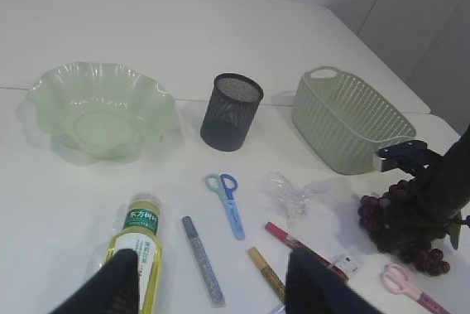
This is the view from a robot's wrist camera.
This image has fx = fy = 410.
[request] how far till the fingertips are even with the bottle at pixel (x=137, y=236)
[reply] About 0.289 m along the axis.
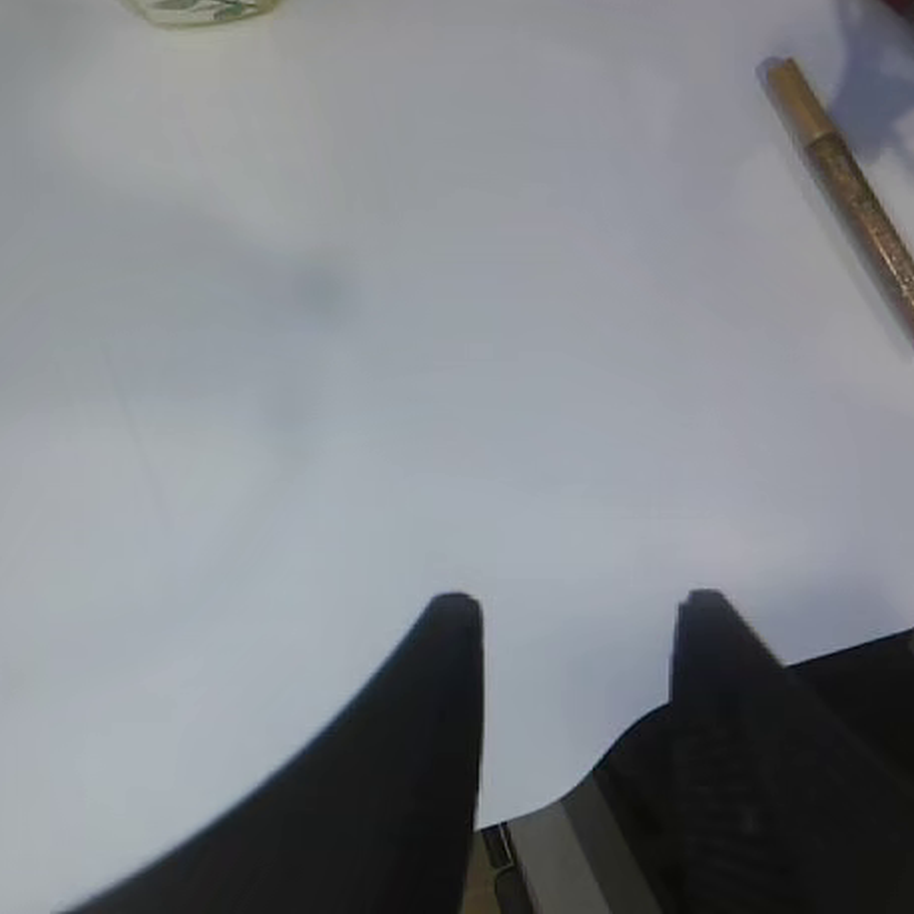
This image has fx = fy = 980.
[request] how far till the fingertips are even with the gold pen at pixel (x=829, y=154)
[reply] About 0.285 m along the axis.
